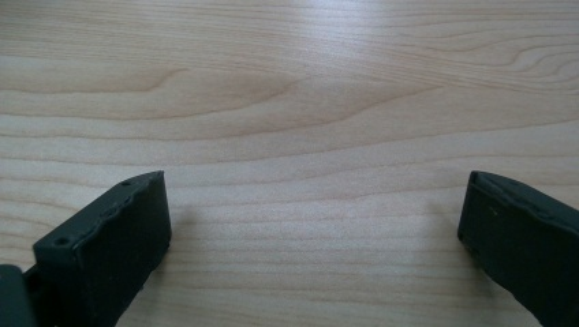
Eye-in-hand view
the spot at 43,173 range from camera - 107 millimeters.
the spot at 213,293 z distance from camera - 90 millimeters.
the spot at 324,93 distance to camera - 124 millimeters.
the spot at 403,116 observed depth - 119 millimeters.
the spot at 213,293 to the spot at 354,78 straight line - 99 millimeters.
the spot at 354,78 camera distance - 127 millimeters.
